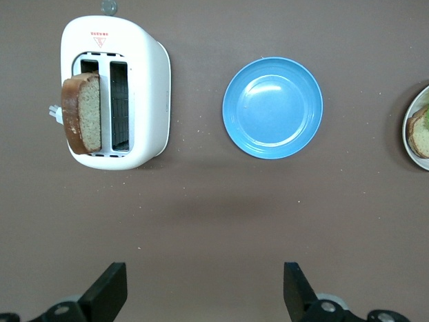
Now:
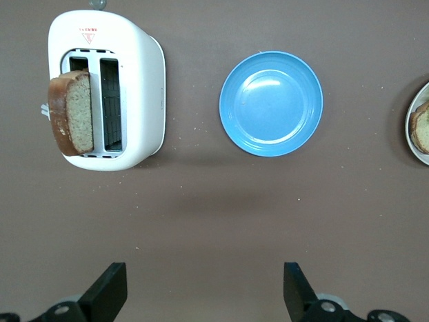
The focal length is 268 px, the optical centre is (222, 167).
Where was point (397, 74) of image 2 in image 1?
[394, 80]
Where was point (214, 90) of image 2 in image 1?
[218, 94]
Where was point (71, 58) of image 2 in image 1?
[82, 60]
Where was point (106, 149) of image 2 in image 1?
[113, 148]
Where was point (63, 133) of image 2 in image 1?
[75, 131]
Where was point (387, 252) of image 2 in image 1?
[386, 255]
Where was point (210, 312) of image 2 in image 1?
[210, 313]
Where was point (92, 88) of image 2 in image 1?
[102, 90]
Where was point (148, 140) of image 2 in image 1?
[154, 141]
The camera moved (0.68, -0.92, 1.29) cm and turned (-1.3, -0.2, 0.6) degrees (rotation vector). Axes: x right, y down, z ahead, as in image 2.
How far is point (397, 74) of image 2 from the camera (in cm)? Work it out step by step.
Match in image 1: (394, 80)
Lens distortion: small
Without the rotation = (394, 80) rotated by (1.3, 0.2, -0.6) degrees = (396, 71)
Shift in y = 71 - 74 = -3 px, too small to triangulate
Depth ≈ 52.0 cm
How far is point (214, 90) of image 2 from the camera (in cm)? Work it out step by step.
Match in image 1: (218, 94)
Lens distortion: small
Without the rotation = (218, 94) rotated by (1.3, 0.2, -0.6) degrees = (218, 87)
Shift in x = 218 - 214 = 4 px, too small to triangulate
Depth ≈ 52.4 cm
